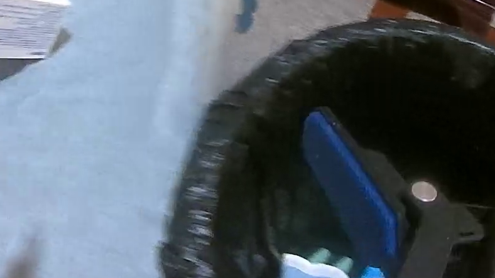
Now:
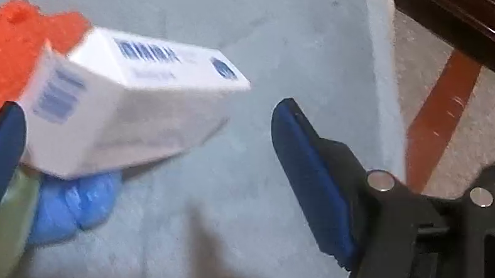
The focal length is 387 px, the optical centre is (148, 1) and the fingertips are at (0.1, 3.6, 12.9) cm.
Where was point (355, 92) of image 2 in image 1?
[165, 7]
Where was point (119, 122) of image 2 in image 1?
out of view
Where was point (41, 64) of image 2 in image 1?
out of view
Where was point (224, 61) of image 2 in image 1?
out of view
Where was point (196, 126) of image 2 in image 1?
[31, 30]
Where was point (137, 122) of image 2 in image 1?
out of view
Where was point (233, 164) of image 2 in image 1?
[70, 63]
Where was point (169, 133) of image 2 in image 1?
[8, 32]
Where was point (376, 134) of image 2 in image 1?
[171, 30]
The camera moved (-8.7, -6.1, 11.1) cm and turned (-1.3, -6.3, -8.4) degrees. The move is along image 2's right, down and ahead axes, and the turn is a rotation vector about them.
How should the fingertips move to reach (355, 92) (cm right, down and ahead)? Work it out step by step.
Same point in image 1: (165, 7)
Lens distortion: too large to triangulate
Estimated depth ≈ 22.5 cm
Right of the camera ≈ 13.7 cm
Down from the camera ≈ 6.0 cm
From the fingertips = (right, down, depth) - fingertips = (13.7, 6.0, 22.5) - (0.1, 3.6, 12.9) = (13.6, 2.4, 9.6) cm
Is that point where the fingertips would close? no
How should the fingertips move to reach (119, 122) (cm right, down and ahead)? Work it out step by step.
Same point in image 1: out of view, so can't triangulate
Estimated depth ≈ 14.9 cm
Right of the camera ≈ -1.2 cm
Down from the camera ≈ 4.8 cm
From the fingertips = (right, down, depth) - fingertips = (-1.2, 4.8, 14.9) - (0.1, 3.6, 12.9) = (-1.3, 1.2, 2.0) cm
Is that point where the fingertips would close? no
